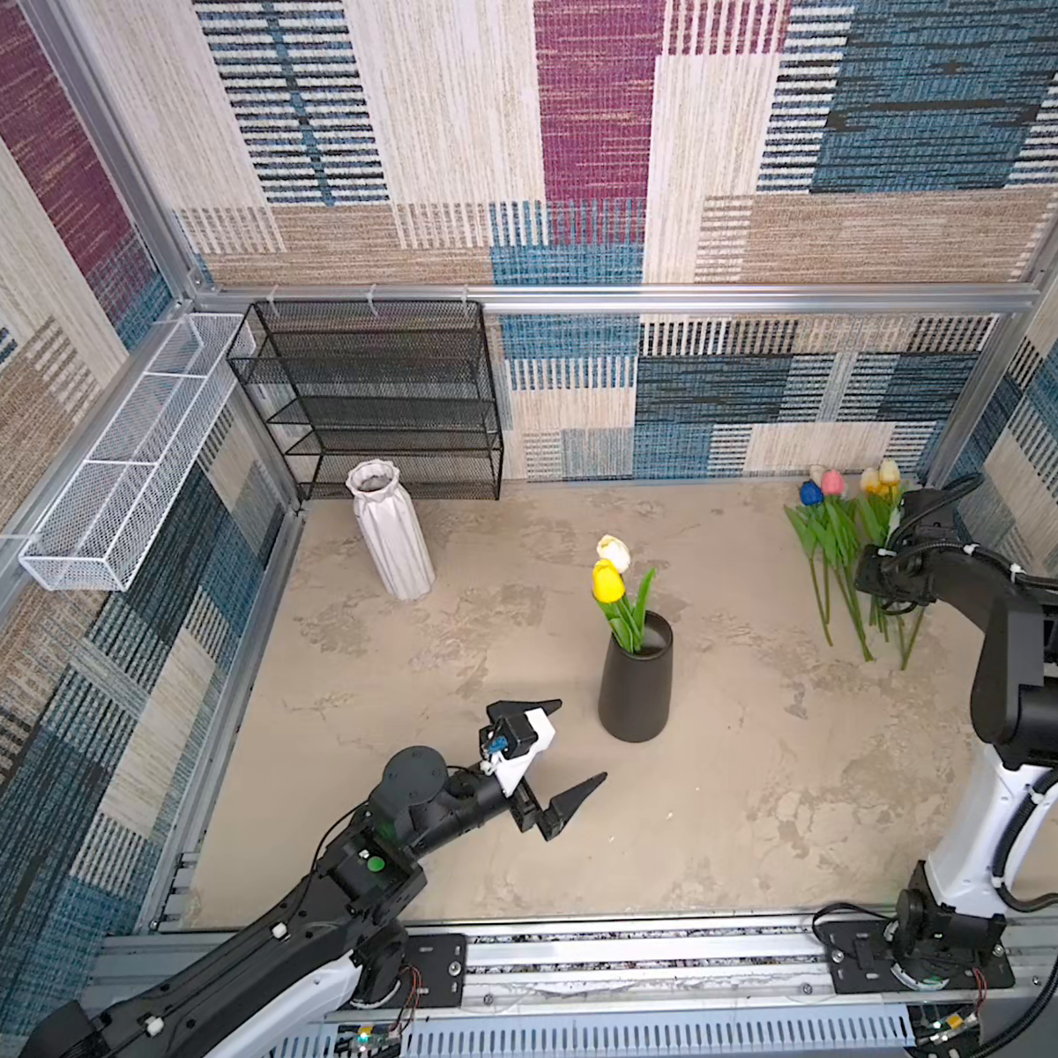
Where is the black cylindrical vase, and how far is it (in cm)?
(633, 696), 91.3 cm
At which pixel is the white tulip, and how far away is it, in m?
(633, 620), 0.782 m
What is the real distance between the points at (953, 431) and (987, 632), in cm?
71.9
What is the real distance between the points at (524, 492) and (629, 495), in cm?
19.6
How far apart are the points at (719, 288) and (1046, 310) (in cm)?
48.2
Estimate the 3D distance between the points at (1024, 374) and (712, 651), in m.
0.645
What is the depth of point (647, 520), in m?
1.198
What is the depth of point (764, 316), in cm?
103.6
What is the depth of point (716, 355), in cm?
109.1
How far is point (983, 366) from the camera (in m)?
1.086
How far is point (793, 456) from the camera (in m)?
1.260
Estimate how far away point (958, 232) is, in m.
0.936
